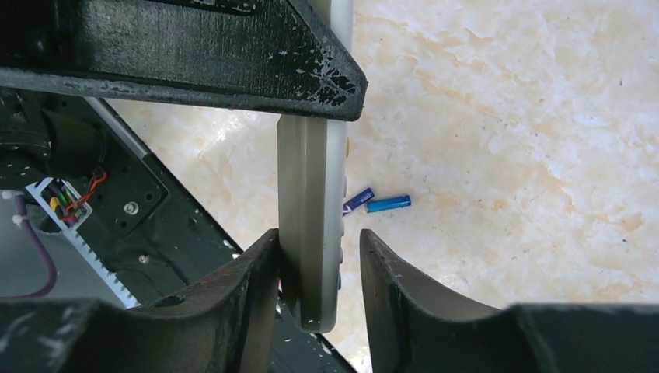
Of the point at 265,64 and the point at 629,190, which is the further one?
the point at 629,190

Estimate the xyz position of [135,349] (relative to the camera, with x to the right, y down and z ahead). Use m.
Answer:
(-0.023, 0.019, 0.039)

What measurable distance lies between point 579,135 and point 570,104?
0.029 metres

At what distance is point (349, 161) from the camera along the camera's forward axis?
32.7cm

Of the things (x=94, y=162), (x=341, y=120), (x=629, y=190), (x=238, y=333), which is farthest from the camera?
(x=94, y=162)

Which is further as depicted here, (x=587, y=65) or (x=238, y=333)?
(x=587, y=65)

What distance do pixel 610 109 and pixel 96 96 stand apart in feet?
1.253

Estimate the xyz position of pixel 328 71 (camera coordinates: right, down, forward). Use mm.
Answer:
(0, -30, 85)

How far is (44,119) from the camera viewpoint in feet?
0.959

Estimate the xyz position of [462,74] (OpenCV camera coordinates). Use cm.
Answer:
(12.5, -10.8, 31.5)

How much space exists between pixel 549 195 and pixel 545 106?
0.267ft

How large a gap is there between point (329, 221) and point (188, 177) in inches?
11.12

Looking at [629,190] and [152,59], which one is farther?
[629,190]

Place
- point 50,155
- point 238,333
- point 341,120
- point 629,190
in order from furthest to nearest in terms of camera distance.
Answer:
1. point 629,190
2. point 50,155
3. point 341,120
4. point 238,333

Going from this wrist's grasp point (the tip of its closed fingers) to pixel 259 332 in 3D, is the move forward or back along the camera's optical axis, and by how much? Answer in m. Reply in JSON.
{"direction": "back", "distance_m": 0.056}

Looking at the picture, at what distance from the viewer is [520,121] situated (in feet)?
1.010

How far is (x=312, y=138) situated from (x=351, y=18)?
34 mm

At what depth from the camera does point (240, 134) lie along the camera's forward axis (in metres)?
0.341

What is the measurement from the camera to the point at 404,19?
322 millimetres

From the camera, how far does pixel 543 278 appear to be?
304 mm

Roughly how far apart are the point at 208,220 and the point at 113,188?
107mm

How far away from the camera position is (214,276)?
0.092m

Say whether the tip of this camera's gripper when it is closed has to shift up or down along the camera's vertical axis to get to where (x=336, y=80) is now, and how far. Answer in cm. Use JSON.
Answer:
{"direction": "up", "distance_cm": 4.8}

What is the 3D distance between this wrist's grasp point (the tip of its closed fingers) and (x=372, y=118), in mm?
202

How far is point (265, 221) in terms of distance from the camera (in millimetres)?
337

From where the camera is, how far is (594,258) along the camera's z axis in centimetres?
29.9

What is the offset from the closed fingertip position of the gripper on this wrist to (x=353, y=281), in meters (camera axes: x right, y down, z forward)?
(0.027, 0.069, 0.176)
